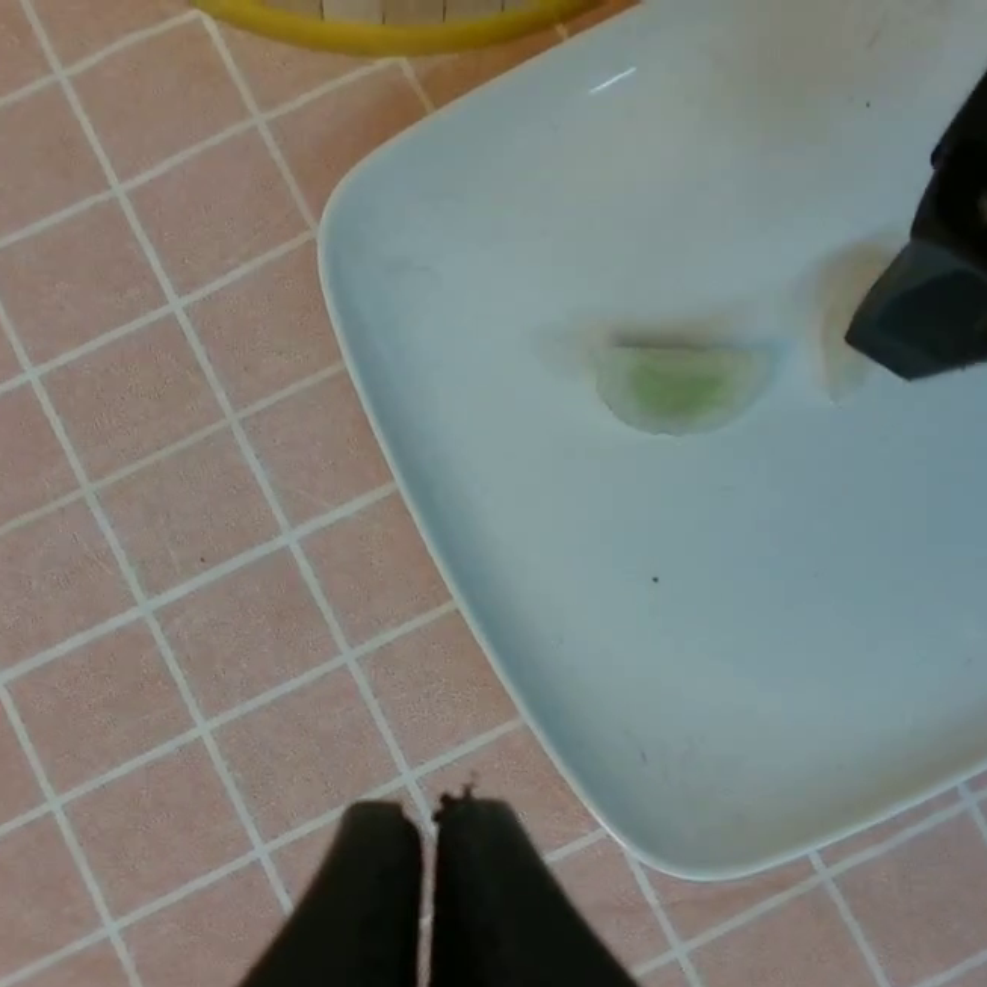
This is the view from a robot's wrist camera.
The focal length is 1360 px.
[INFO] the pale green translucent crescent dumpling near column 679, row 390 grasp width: 25 millimeters
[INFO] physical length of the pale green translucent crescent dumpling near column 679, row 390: 51 millimeters
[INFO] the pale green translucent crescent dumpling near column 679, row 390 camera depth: 392 millimeters
